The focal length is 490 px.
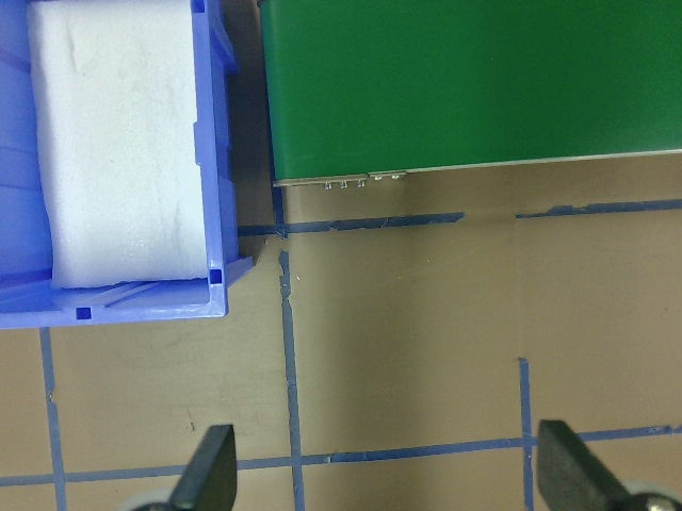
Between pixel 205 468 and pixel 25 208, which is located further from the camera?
pixel 25 208

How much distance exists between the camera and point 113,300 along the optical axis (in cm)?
37.8

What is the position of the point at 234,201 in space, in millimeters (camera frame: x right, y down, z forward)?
(-107, -51, 477)

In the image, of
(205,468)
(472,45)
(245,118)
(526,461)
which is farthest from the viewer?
(526,461)

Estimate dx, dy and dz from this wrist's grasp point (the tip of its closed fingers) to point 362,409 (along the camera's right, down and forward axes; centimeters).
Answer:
(0.6, 10.0, 34.4)

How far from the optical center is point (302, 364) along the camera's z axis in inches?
19.62

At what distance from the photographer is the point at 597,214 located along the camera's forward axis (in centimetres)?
50.2

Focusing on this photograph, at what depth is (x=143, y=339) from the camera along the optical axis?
0.490m

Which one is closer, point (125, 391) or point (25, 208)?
point (25, 208)

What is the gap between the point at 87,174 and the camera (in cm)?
44.5

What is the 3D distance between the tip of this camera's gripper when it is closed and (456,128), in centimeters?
32.1

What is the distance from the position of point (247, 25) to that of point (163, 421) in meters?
0.400

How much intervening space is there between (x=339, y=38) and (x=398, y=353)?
0.302 m

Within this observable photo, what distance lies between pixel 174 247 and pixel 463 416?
333 mm

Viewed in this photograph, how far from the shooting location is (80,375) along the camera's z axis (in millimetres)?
490

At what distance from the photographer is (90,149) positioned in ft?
1.458

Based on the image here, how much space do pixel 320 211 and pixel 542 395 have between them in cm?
29.9

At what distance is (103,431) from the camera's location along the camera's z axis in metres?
0.494

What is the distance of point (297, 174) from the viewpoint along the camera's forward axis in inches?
16.41

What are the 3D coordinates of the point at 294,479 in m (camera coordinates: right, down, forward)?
(-0.052, 0.231, 0.506)

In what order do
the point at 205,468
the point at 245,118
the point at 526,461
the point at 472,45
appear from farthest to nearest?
the point at 526,461, the point at 245,118, the point at 472,45, the point at 205,468

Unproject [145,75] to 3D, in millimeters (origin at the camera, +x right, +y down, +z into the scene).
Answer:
(-181, -162, 444)

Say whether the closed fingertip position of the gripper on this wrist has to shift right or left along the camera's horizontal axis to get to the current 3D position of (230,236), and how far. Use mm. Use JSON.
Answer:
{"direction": "left", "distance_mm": 115}

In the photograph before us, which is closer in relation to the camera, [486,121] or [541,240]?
[486,121]

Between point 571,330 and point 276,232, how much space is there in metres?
0.319

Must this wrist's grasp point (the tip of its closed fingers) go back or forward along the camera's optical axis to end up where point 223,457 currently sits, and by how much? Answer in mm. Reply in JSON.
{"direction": "back", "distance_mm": 27}

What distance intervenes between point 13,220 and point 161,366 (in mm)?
188
